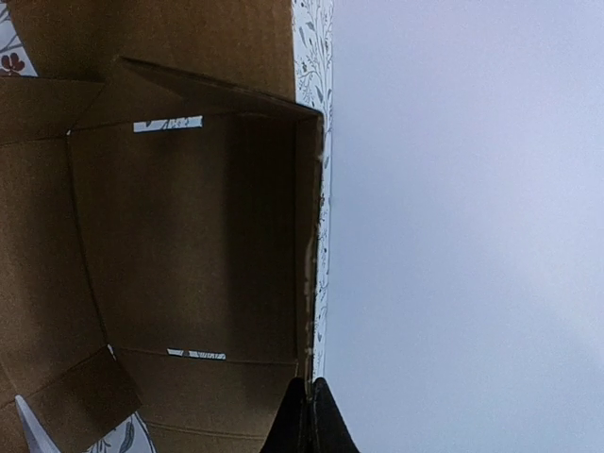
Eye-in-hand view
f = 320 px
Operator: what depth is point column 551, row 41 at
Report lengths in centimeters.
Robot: 33.4 cm
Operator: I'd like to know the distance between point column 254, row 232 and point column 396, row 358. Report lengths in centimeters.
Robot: 46.3 cm
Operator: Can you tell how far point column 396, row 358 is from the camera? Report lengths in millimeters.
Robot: 488 mm
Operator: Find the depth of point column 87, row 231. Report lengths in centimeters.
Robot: 11.8 cm
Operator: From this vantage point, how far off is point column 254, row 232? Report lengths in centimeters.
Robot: 11.7 cm
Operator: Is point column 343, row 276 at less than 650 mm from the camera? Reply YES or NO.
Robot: YES
